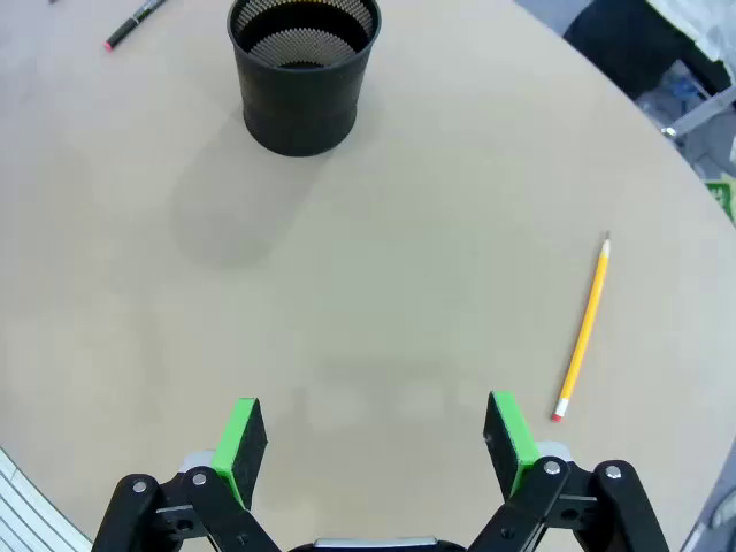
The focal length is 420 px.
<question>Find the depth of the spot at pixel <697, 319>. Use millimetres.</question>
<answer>317 millimetres</answer>
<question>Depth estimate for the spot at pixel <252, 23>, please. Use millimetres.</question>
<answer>210 millimetres</answer>
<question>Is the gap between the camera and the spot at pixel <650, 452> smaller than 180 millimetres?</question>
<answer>no</answer>
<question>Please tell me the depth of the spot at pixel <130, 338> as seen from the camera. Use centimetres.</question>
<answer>24.2 centimetres</answer>
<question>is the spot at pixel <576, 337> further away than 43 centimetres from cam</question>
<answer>no</answer>
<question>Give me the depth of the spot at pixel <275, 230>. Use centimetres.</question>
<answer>26.8 centimetres</answer>
